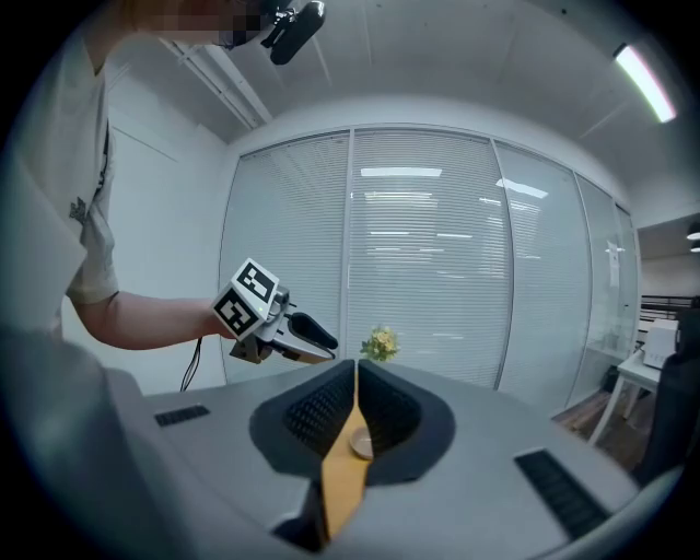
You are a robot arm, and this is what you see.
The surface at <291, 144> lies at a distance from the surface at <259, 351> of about 152.2 cm.
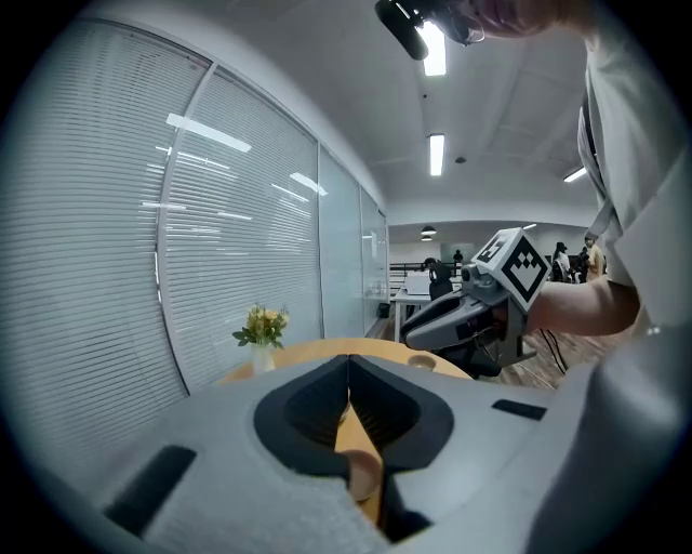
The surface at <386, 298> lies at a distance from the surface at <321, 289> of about 280.9 cm.
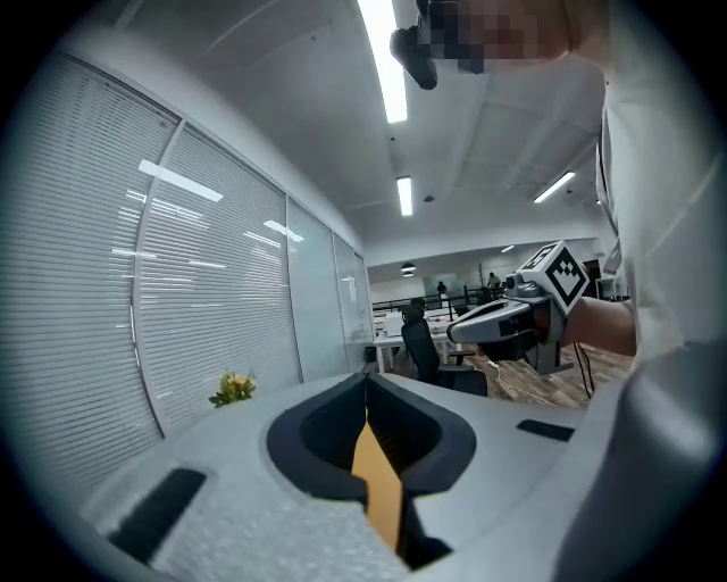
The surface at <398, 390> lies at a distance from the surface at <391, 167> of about 352.6 cm.
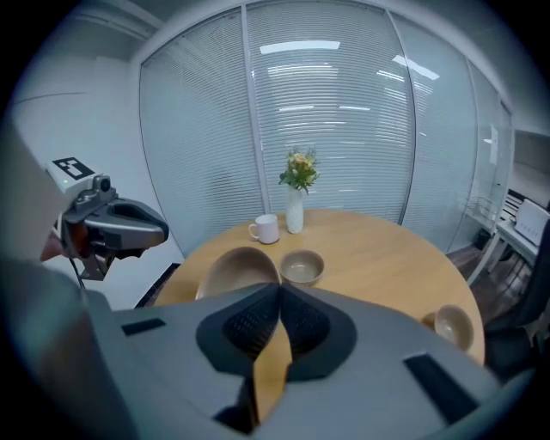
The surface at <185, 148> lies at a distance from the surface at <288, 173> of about 87.3 cm.
